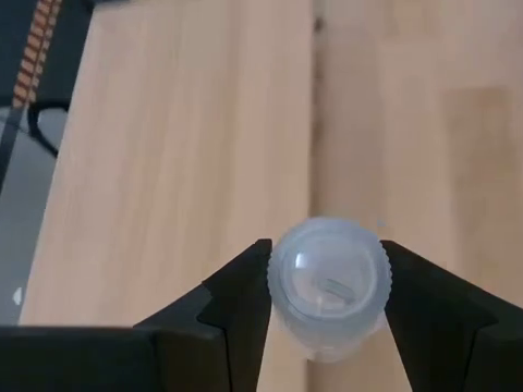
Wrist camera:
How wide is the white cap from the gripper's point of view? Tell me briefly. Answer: Maybe 3.0cm.
